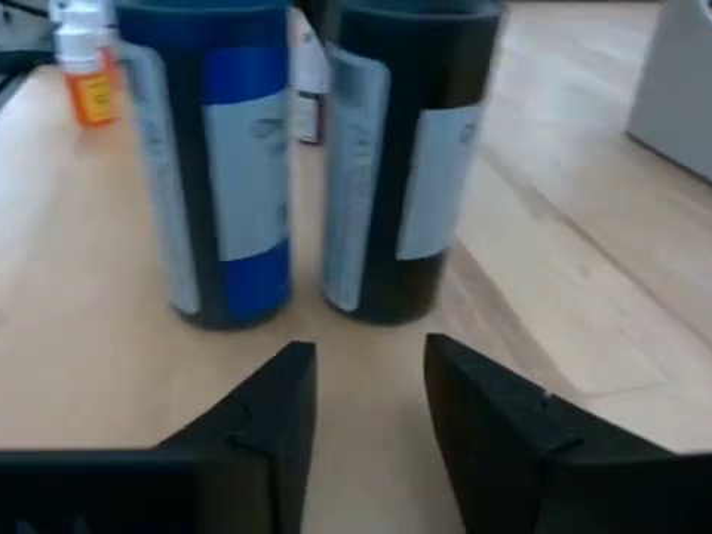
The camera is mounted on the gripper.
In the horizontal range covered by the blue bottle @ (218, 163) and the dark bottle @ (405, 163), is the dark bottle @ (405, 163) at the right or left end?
Right.
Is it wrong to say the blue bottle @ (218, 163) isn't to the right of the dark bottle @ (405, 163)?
No.
